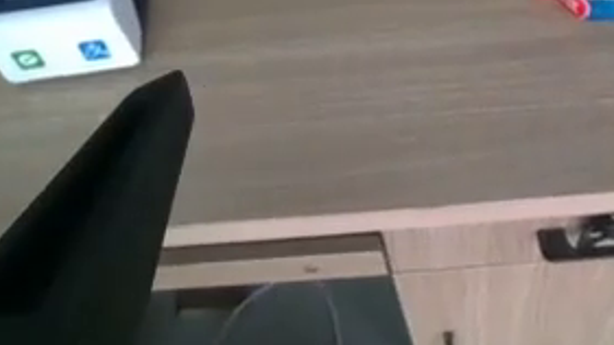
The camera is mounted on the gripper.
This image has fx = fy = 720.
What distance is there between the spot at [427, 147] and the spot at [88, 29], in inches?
Approximately 9.2 in
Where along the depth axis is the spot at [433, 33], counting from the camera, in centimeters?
Approximately 49.1 cm
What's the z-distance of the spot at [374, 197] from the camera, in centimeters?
Approximately 44.0 cm
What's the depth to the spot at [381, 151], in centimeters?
Approximately 45.4 cm
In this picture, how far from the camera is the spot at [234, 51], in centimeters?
Approximately 51.5 cm
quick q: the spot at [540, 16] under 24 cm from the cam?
Nope
